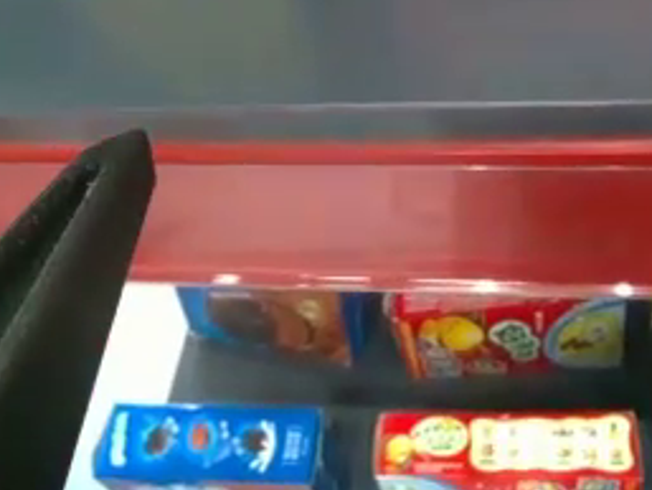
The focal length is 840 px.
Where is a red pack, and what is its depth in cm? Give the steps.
Position in the image: (465, 333)
Edges: (397, 336), (622, 336)
Size in pixels = 622 - 397 = 225 px
True size ~ 14.7 cm
Distance = focal length * true size / size in pixels = 840 * 14.7 / 225 = 54.9 cm
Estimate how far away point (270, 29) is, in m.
0.224
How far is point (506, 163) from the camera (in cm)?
19.7
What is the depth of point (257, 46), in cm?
22.1
